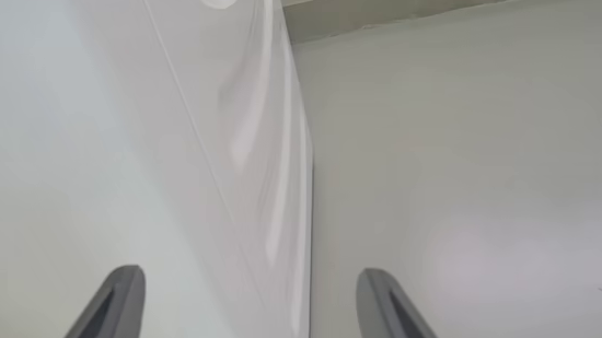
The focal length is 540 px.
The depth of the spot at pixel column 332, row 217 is 646 millimeters.
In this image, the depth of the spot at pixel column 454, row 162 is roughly 673 millimeters.
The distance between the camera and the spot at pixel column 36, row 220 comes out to 232 millimeters.
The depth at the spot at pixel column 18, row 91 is 187 millimeters.
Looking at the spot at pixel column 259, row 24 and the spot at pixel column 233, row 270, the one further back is the spot at pixel column 259, row 24.
